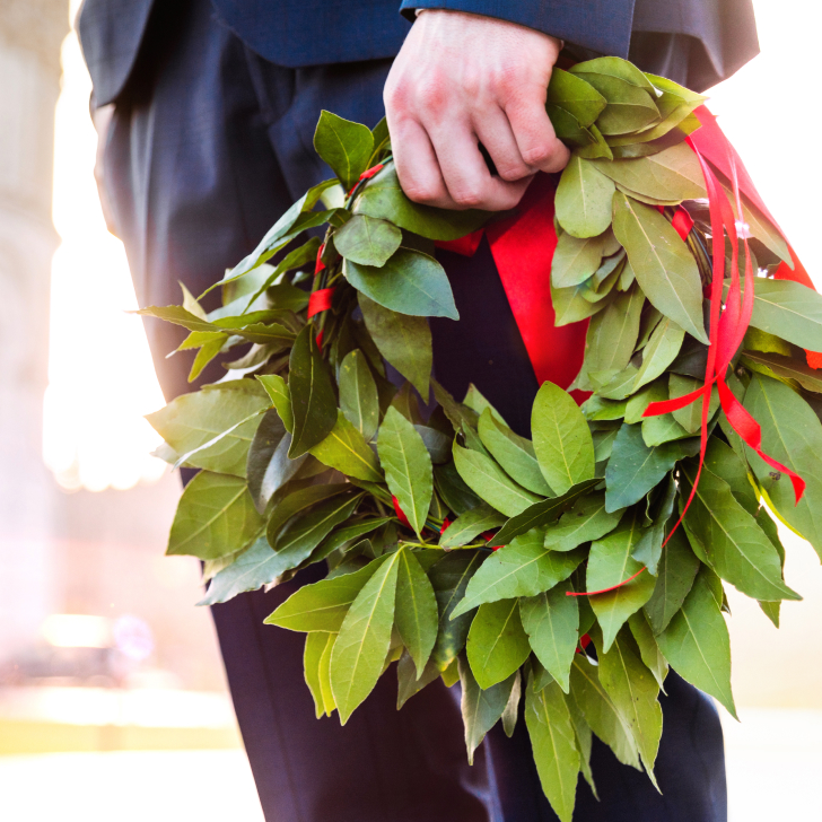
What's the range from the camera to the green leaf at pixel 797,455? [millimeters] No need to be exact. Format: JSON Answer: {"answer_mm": 556}
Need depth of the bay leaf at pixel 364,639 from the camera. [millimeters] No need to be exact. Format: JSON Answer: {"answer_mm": 579}
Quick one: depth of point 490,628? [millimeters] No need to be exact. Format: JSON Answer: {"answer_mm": 582}
